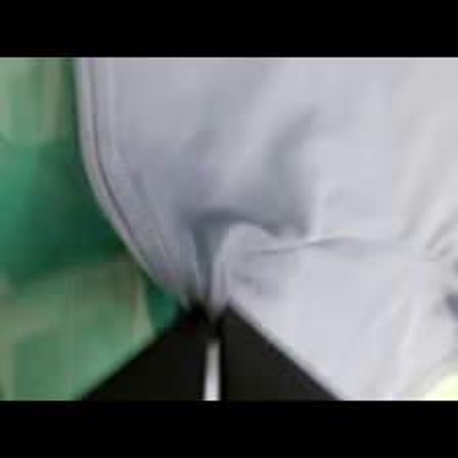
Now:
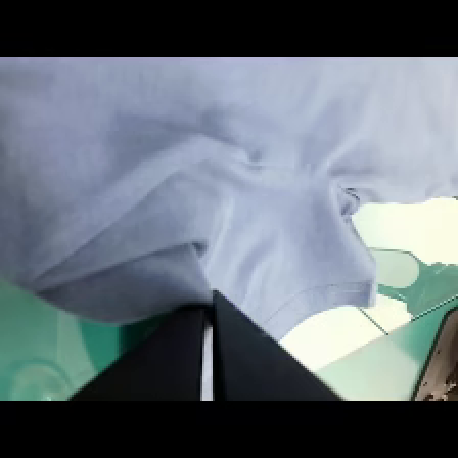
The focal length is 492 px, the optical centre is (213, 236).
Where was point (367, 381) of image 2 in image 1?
out of view
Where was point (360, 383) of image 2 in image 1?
out of view
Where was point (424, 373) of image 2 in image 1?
out of view
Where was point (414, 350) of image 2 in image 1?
out of view
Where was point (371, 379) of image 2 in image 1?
out of view
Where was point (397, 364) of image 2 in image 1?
out of view
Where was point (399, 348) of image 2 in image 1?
out of view
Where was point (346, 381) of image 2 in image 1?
out of view
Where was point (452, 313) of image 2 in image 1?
out of view
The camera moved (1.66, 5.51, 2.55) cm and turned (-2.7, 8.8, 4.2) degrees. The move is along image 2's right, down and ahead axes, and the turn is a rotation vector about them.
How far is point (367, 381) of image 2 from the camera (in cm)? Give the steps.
Same point in image 1: out of view, so can't triangulate
Depth by eye ≈ 47.8 cm
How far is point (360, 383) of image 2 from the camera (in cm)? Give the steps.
Same point in image 1: out of view, so can't triangulate
Depth by eye ≈ 47.1 cm
